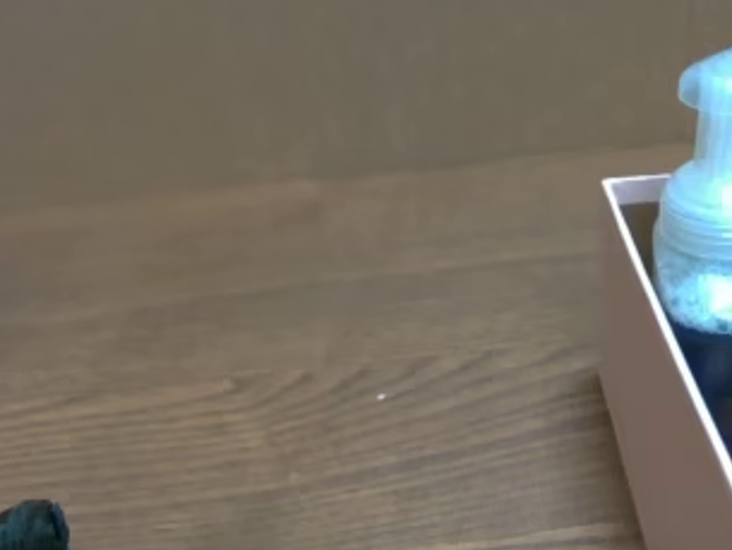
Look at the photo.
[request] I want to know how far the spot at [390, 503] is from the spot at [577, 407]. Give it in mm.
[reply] 98mm.
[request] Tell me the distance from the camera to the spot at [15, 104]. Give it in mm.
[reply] 606mm.
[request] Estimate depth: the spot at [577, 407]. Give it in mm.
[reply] 353mm.
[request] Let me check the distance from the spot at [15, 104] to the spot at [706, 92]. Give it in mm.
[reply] 526mm.
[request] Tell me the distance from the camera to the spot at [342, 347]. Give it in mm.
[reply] 423mm.
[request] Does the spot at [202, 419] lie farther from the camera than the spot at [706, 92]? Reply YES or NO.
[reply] YES.
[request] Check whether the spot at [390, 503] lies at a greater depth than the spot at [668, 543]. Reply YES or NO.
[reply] YES.
